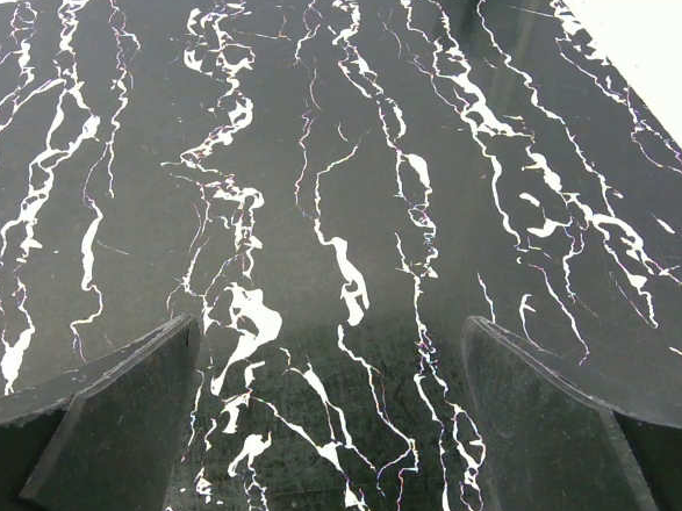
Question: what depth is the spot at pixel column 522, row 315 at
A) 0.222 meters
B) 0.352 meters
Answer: A) 0.222 meters

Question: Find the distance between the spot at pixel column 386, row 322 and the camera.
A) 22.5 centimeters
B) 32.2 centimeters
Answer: A) 22.5 centimeters

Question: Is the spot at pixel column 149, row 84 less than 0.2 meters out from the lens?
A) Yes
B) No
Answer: B) No

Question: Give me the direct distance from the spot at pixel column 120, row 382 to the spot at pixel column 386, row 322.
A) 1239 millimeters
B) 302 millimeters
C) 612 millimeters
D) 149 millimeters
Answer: D) 149 millimeters

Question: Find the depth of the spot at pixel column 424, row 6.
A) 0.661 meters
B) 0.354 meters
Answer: B) 0.354 meters

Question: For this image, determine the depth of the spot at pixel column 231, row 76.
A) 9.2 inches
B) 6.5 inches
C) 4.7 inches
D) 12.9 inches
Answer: D) 12.9 inches

